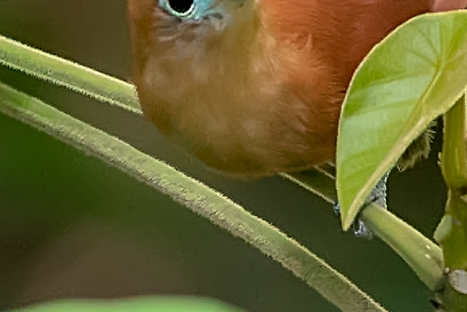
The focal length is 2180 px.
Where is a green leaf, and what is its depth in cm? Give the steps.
Location: (400, 96)
Endpoints: (336, 193), (463, 9)
Span in pixels = √((463 − 336)² + (193 − 9)²) = 224 px
Actual span ≈ 5.0 cm
Distance = focal length × actual span / span in pixels = 2180 × 5.0 / 224 = 48.7 cm
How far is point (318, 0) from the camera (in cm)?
70.2
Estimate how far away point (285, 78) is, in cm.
67.2
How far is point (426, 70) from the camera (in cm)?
48.3
